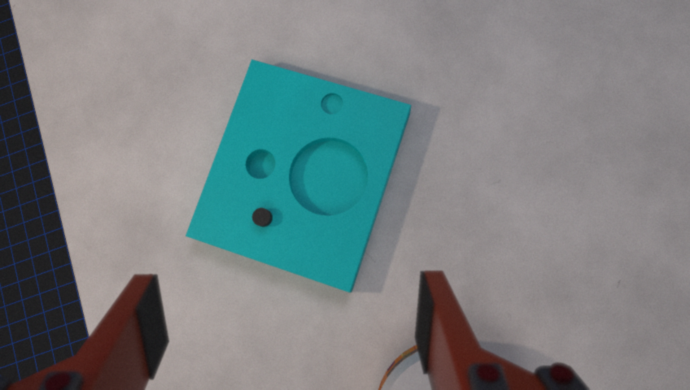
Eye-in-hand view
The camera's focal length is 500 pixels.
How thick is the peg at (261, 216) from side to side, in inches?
0.4 in.
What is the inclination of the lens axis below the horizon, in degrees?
80°.
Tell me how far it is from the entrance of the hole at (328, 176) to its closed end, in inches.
0.3 in.
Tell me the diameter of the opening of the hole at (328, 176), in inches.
2.0 in.
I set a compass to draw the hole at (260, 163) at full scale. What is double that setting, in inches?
0.8 in.
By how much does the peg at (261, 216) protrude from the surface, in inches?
0.3 in.
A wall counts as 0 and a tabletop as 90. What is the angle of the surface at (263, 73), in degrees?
90°.
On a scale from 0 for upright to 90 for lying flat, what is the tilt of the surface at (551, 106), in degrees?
90°.
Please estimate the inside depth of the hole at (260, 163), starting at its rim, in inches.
0.4 in.
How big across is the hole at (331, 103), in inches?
0.6 in.
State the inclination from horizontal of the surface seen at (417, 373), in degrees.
0°.
